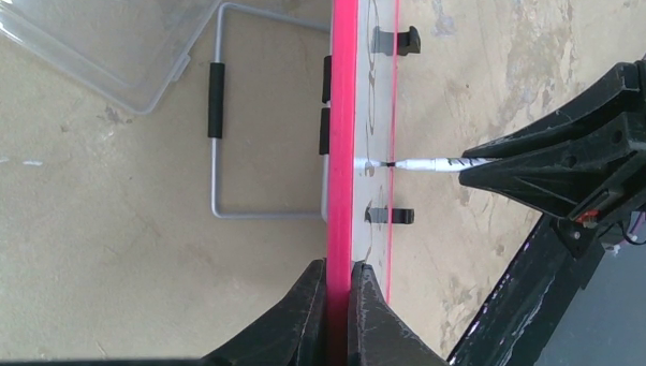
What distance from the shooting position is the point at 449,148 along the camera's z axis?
44.5 centimetres

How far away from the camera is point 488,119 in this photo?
1.542 ft

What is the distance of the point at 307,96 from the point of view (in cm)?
37.1

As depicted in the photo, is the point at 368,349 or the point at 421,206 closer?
the point at 368,349

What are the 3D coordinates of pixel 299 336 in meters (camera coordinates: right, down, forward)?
(-0.004, 0.029, 0.088)

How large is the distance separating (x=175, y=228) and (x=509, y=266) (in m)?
0.36

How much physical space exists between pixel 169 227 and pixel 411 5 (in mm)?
282

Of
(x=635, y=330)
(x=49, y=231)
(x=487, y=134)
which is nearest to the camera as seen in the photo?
(x=49, y=231)

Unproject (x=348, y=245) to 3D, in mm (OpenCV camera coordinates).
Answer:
(7, 15, 114)

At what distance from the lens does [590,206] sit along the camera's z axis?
0.28 m

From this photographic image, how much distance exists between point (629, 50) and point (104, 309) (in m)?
0.68

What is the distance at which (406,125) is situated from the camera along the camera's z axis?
418mm

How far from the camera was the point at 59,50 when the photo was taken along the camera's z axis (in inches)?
11.64

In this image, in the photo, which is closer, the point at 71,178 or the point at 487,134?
the point at 71,178

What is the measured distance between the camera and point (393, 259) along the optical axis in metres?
0.42

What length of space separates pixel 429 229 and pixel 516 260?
0.14m

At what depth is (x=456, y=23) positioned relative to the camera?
0.45 meters

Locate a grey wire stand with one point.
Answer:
(217, 128)
